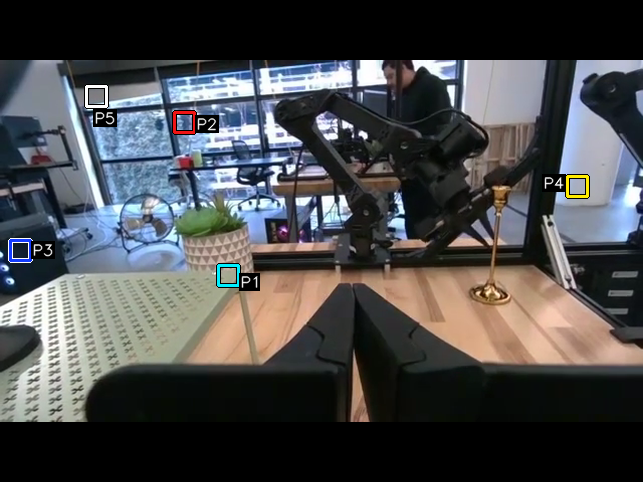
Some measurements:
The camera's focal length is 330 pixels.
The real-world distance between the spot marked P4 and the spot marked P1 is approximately 4.49 m.
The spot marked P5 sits 4.49 m from the camera.
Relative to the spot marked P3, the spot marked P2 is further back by 1.79 m.
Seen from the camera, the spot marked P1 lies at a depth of 0.37 m.
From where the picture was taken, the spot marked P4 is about 3.64 m away.
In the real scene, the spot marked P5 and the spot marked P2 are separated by 1.27 m, point to point.
